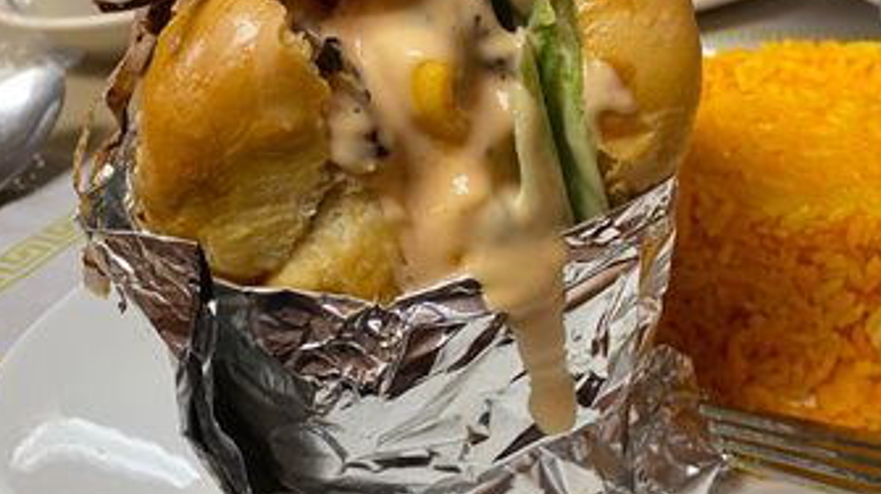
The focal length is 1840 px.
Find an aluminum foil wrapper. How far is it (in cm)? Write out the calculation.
Pixel: (427, 395)
Opposite edges: (90, 274), (716, 453)
Size in the image = sqrt((716 - 90)**2 + (453 - 274)**2) = 651 px
Physical size ~ 11.8 cm
Distance from the camera = focal length * physical size / size in the image = 1840 * 11.8 / 651 = 33.4 cm
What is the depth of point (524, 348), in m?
0.329
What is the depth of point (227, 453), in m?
0.328
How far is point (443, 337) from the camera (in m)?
0.322
